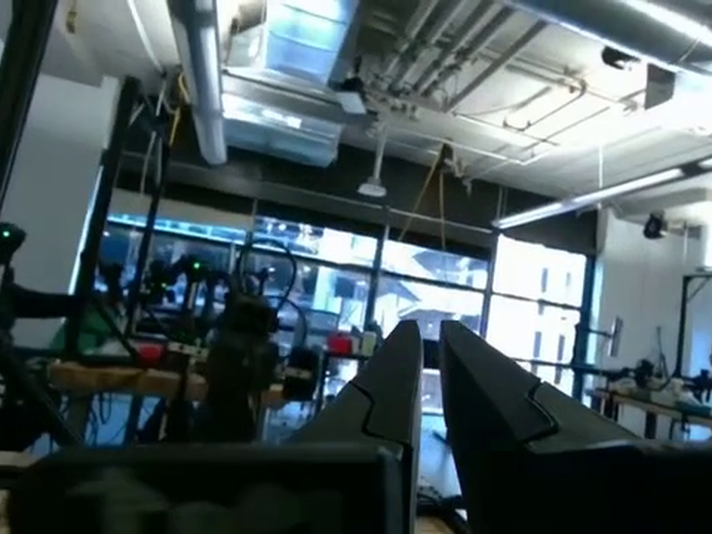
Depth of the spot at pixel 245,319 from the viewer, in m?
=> Roughly 0.631 metres.
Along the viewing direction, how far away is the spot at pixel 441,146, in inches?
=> 188.7 inches.
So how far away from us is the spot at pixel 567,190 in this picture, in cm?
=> The camera is 515.8 centimetres from the spot at pixel 567,190.
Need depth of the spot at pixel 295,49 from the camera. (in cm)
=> 371.9 centimetres, roughly.
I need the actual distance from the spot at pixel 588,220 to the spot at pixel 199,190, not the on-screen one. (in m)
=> I'd say 4.243 metres.
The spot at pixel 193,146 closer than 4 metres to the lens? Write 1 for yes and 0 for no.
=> 0
